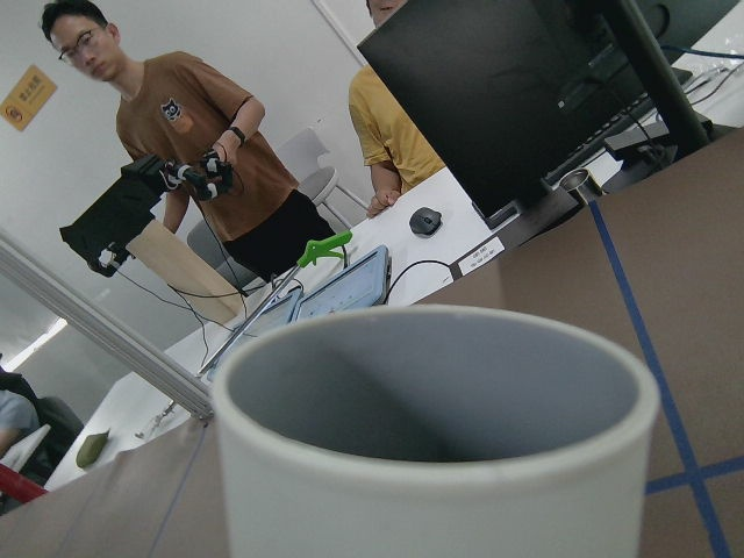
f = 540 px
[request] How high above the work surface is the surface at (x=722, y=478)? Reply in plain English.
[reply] Relative to the work surface, the height of the surface at (x=722, y=478) is 0.000 m.
